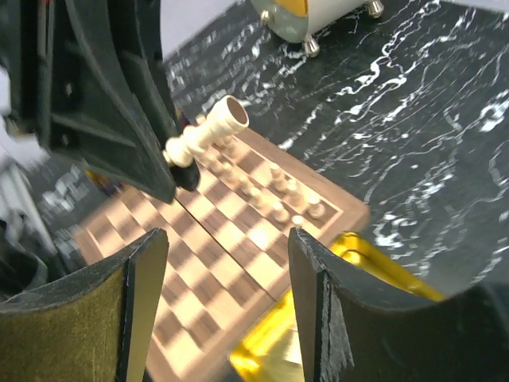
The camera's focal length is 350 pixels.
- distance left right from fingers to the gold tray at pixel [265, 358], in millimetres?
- Right by 29 millimetres.
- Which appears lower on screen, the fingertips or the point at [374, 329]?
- The point at [374, 329].
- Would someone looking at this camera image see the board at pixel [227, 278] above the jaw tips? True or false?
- False.
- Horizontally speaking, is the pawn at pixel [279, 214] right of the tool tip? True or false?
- True.
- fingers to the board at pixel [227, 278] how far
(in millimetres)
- Approx. 242 millimetres.
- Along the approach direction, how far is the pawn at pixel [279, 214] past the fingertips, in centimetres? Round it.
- Approx. 15 centimetres.
